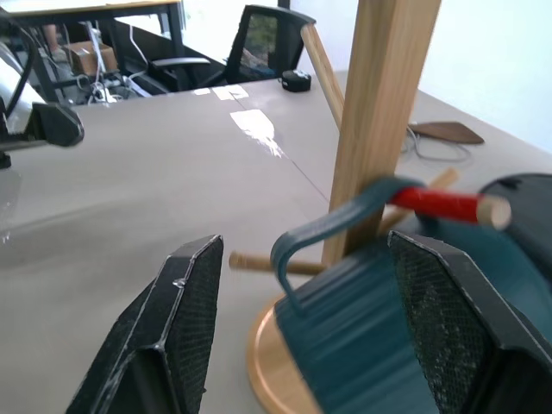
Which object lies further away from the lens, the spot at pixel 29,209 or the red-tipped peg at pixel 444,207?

the spot at pixel 29,209

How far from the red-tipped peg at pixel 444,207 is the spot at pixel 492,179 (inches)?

15.4 inches

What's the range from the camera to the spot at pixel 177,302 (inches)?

2.6 inches

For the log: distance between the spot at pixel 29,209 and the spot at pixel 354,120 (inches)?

16.1 inches

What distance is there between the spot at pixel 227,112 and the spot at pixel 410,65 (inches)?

20.4 inches

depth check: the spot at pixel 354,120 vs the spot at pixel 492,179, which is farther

the spot at pixel 492,179

